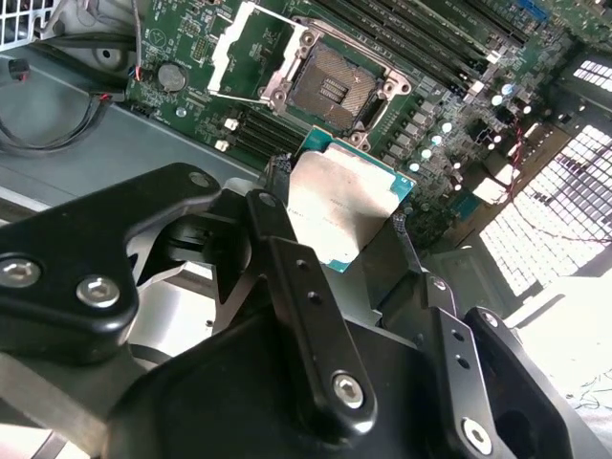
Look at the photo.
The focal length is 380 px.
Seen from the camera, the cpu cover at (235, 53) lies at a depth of 0.279 m.
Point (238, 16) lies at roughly 0.220 m from the camera.
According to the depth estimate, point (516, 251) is 0.279 m from the camera.
